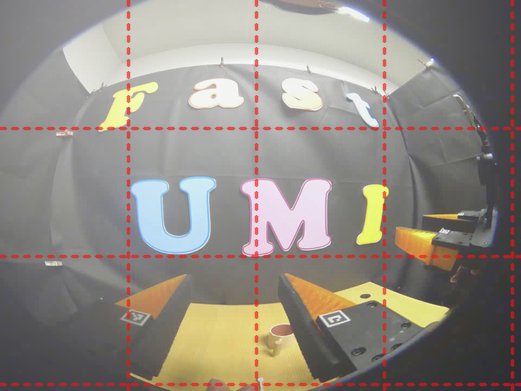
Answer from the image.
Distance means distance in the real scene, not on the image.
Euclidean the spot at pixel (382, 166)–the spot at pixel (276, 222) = 599 mm
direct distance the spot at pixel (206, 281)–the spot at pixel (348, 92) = 1207 mm
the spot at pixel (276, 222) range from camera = 591 mm
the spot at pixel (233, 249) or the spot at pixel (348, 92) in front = the spot at pixel (233, 249)
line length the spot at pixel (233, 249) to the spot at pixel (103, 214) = 555 mm
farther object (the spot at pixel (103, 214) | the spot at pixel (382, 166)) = the spot at pixel (382, 166)
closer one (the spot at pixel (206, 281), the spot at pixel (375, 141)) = the spot at pixel (206, 281)
